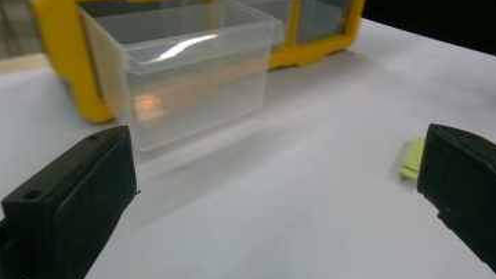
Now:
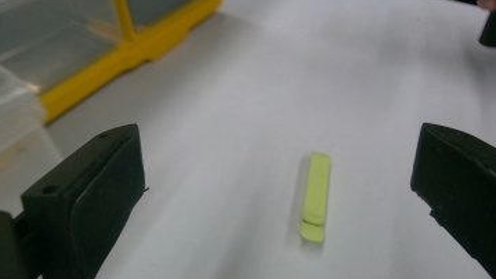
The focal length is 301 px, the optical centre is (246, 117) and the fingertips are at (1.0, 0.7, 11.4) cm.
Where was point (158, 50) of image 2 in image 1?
[305, 60]
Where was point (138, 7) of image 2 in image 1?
[301, 30]
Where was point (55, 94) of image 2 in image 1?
[234, 67]
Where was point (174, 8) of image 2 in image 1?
[320, 38]
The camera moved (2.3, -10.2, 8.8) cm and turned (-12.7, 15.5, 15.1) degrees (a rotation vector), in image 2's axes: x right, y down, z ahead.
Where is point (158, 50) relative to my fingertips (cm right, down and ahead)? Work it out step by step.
Match in image 1: (305, 60)
Lens distortion: small
Without the rotation = (305, 60) rotated by (12.7, -15.5, -15.1) degrees = (197, -16)
Parallax in y = -16 - 50 = -66 px
Pixels from centre = -16 - 117 = -133 px
Depth = (focal length * move down - pixels from centre * move ahead) / parallax = (301 * (-10.2) - (-133) * 8.8) / (-66) = (-3070.2 - (-1170.4)) / (-66) = -1899.8 / (-66) = 28.8 cm
Right of the camera = (x - centre x) * depth / focal length = (158 - 246) * 28.8 / 301 = -8.4 cm
Down from the camera = (y - centre y) * depth / focal length = (50 - 117) * 28.8 / 301 = -6.4 cm
Offset = (right, down, depth) - fingertips = (-8.4, -6.4, 28.8) - (1.0, 0.7, 11.4) = (-9.4, -7.1, 17.4) cm
If I closed now, would that point be between the fingertips? no
